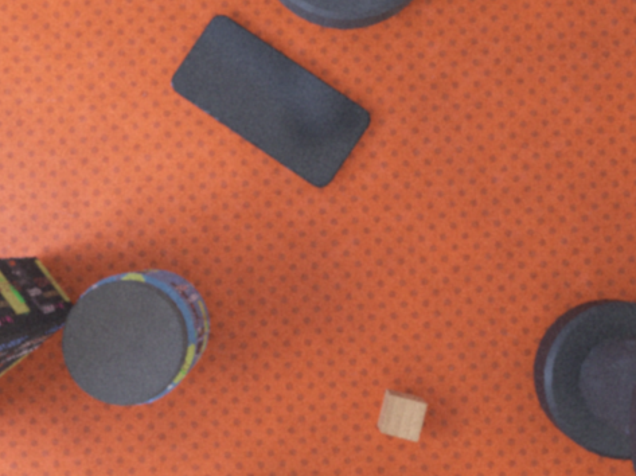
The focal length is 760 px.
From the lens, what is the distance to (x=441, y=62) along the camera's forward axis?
60.0cm

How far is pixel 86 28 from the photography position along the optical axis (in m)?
0.594

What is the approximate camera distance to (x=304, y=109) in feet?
1.934

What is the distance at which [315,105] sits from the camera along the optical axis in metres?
0.590

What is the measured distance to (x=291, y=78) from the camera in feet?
1.934

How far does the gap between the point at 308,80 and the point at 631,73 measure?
25.2 centimetres

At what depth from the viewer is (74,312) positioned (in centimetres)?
48.8

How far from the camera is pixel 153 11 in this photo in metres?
0.596

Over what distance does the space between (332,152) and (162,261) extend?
15.9 centimetres

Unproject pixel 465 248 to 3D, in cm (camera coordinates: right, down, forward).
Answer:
(11.5, 0.8, 60.0)

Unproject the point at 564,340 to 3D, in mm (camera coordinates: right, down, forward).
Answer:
(179, 75, 566)

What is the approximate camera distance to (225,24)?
58.8 cm

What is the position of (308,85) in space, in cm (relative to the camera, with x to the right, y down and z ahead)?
(-0.7, -11.9, 59.0)

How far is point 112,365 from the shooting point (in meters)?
0.489
